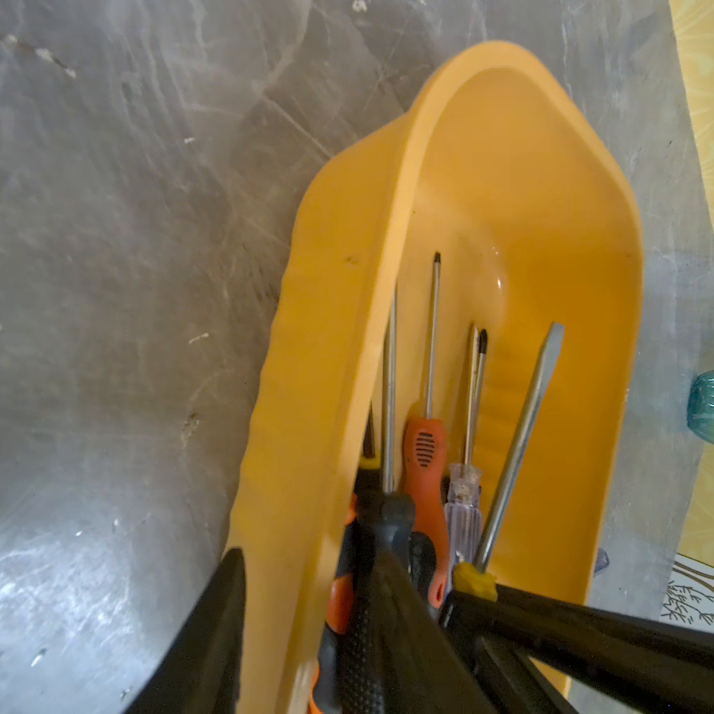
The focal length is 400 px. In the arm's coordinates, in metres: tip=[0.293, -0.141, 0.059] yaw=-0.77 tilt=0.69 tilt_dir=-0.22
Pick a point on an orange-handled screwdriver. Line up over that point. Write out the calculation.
Orange-handled screwdriver: pixel (425, 435)
Going straight down, the gripper lands at: (304, 572)
Offset right in the picture ≈ 0.101 m
Offset up in the picture ≈ -0.001 m
Picture right, in the arm's axes = (cos(yaw), sin(yaw)) = (cos(-0.77), sin(-0.77)) = (0.718, -0.696)
Picture up, in the arm's axes = (-sin(yaw), cos(yaw)) = (0.696, 0.718)
Move = offset right × picture right + offset up × picture up = 0.101 × (0.718, -0.696) + (-0.001) × (0.696, 0.718) = (0.072, -0.071) m
Target = tip + move = (0.293, -0.141) + (0.072, -0.071) = (0.365, -0.212) m
Length of the move = √(0.072² + (-0.071)²) = 0.101 m
Already lined up (within 0.02 m)? 0.101 ≥ 0.02, so no
